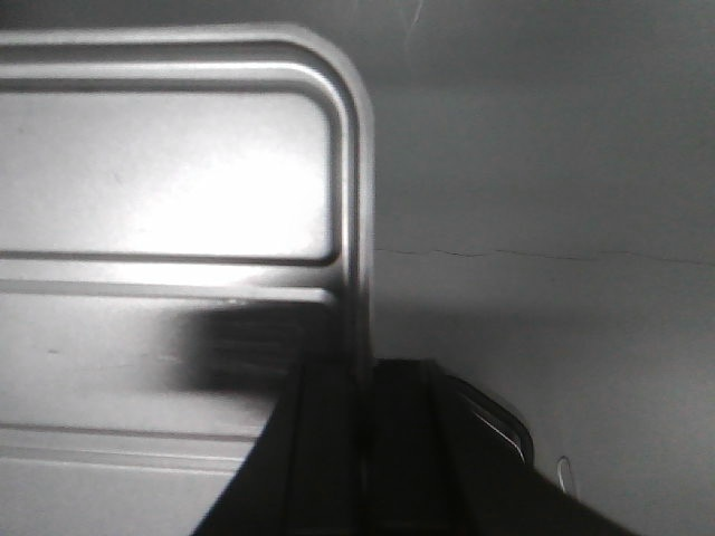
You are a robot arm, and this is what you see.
Give me the range from the camera to the spot at (392, 427).
a: 19.6 cm b: 42.8 cm c: 9.0 cm
c: 9.0 cm
Which of these two is further from the camera: the spot at (133, 187), the spot at (202, 498)?
a: the spot at (202, 498) b: the spot at (133, 187)
a: the spot at (202, 498)
What's the depth of the spot at (114, 302) in this frame?
a: 2.8 cm b: 24.3 cm c: 11.8 cm d: 5.7 cm
c: 11.8 cm
Does the camera see the spot at (203, 264) from a shorter distance than the spot at (489, 338)?
a: No b: Yes
b: Yes
Tell me the distance between the spot at (25, 183) and the spot at (489, 338).
a: 46.4 cm b: 382.8 cm c: 93.8 cm d: 189.5 cm
c: 93.8 cm
For this image, determine the depth of the spot at (25, 183).
a: 3.6 cm b: 6.4 cm c: 11.3 cm
c: 11.3 cm
Distance between the spot at (114, 302) and the spot at (392, 427) please
a: 3.4 cm b: 6.6 cm
b: 6.6 cm
